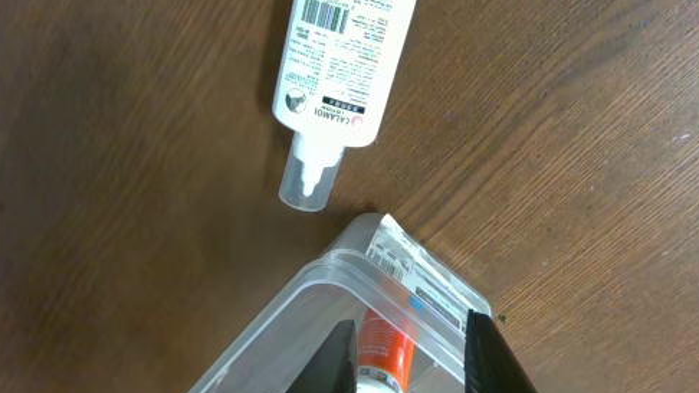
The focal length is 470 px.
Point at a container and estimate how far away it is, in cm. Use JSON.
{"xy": [354, 3], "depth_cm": 23.5}
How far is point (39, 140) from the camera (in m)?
0.33
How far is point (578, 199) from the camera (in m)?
0.28
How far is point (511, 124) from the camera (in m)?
0.27
